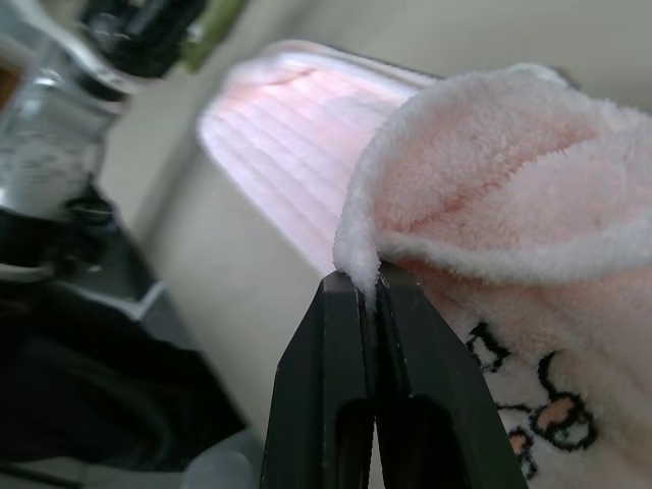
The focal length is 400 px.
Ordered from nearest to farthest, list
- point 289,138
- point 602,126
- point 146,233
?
point 602,126 < point 289,138 < point 146,233

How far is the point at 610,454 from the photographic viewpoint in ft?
0.29

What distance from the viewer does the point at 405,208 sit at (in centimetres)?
9.8

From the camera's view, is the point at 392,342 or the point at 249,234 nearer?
the point at 392,342

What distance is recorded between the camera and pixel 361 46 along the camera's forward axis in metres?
0.26

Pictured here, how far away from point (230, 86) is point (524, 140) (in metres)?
0.27

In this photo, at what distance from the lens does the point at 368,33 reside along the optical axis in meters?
0.26

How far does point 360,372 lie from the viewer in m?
0.06

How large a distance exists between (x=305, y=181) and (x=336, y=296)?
17.2cm

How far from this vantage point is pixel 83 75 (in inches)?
10.32

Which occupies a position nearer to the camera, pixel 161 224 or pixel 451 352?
pixel 451 352

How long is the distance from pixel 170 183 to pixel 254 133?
116 mm

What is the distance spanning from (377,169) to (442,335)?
4.0cm

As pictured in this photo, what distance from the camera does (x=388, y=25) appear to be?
24.5cm

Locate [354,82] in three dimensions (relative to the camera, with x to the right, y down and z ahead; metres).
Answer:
(0.019, -0.097, 0.239)

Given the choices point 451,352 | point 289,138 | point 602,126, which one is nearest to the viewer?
point 451,352

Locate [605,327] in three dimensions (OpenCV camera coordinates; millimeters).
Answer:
(60, 18, 84)

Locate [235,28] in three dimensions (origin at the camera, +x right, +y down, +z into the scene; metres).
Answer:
(-0.082, -0.206, 0.381)

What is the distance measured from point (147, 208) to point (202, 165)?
0.268ft

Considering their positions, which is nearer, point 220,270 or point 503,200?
point 503,200

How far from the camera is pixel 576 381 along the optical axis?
90mm

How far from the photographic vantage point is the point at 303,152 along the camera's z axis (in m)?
0.25

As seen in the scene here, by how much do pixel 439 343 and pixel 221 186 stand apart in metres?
0.27
